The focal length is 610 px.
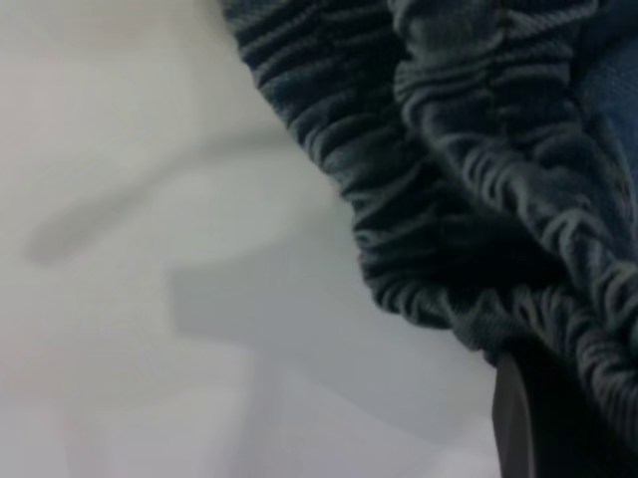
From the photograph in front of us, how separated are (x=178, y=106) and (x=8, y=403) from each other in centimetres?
8.8

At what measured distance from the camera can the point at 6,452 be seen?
16.1 centimetres

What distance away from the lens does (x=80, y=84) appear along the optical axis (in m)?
0.142

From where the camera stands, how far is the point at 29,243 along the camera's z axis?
14.9 cm

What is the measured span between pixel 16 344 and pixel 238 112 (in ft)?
0.265

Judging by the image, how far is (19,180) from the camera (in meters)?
0.146

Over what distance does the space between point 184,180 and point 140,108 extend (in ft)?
0.064

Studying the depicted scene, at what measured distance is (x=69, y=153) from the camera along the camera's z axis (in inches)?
5.71

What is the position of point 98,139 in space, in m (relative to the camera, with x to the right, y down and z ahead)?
(-0.054, -0.025, 0.145)

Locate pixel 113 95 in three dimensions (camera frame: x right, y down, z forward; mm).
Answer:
(-49, -35, 143)

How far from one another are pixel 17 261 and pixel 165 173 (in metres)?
0.042

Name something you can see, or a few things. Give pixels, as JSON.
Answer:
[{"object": "ruched waistband", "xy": [449, 179]}]

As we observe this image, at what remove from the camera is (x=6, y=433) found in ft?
0.524

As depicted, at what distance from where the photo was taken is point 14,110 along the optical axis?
0.467ft

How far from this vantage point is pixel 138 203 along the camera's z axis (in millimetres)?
149
